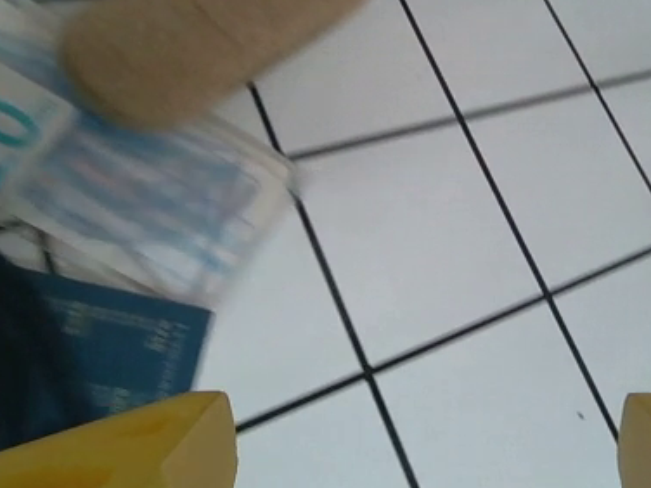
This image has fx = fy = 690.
Would the tan pencil case at <213, 12> mostly fit inside a crop of the image's right half?

no

Is the strip of image to the left of the dark blue book at <123, 346> narrower than the strip to its right?

yes

